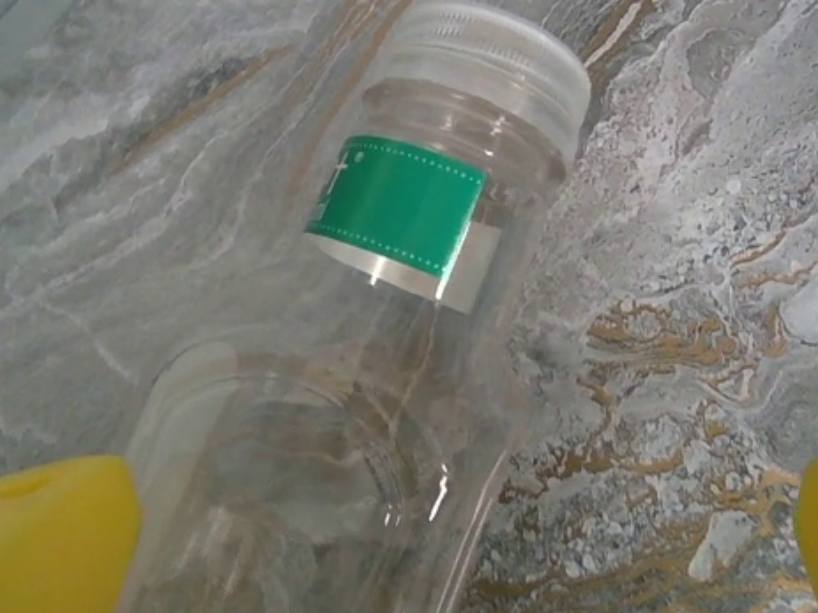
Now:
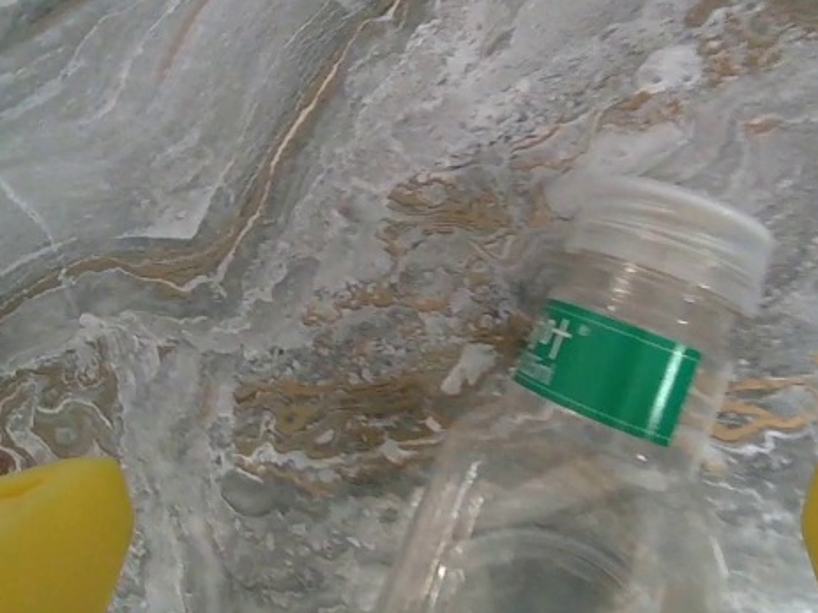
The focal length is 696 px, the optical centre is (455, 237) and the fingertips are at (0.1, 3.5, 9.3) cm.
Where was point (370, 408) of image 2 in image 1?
[598, 608]
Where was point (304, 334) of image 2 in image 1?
[502, 515]
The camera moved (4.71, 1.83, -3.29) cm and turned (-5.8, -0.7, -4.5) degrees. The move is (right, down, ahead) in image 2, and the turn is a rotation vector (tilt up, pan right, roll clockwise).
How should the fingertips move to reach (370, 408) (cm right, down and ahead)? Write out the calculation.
In image 1: (598, 608)
Lens distortion: small
Without the rotation = (598, 608) rotated by (5.8, 0.7, 4.5) degrees = (574, 532)
Shift in x = 574 - 370 = 204 px
Pixels from centre = 574 - 455 = 119 px
Depth = (focal length * move right - pixels from centre * move ahead) / shift = (696 * 4.71 - 119 * (-3.29)) / 204 = (3278.16 - (-391.51)) / 204 = 3669.67 / 204 = 18.0 cm
Right of the camera = (x - centre x) * depth / focal length = (370 - 455) * 18.0 / 696 = -2.2 cm
Down from the camera = (y - centre y) * depth / focal length = (408 - 237) * 18.0 / 696 = 4.4 cm
From the fingertips = (right, down, depth) - fingertips = (-2.2, 4.4, 18.0) - (0.1, 3.5, 9.3) = (-2.3, 0.9, 8.7) cm
Between the fingers? no
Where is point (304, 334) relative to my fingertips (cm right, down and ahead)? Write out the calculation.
In image 1: (502, 515)
Lens distortion: small
Without the rotation = (502, 515) rotated by (5.8, 0.7, 4.5) degrees = (490, 439)
Shift in x = 490 - 304 = 186 px
Pixels from centre = 490 - 455 = 35 px
Depth = (focal length * move right - pixels from centre * move ahead) / shift = (696 * 4.71 - 35 * (-3.29)) / 186 = (3278.16 - (-115.15)) / 186 = 3393.31 / 186 = 18.2 cm
Right of the camera = (x - centre x) * depth / focal length = (304 - 455) * 18.2 / 696 = -3.9 cm
Down from the camera = (y - centre y) * depth / focal length = (334 - 237) * 18.2 / 696 = 2.5 cm
From the fingertips = (right, down, depth) - fingertips = (-3.9, 2.5, 18.2) - (0.1, 3.5, 9.3) = (-4.0, -1.0, 8.9) cm
Between the fingers? no
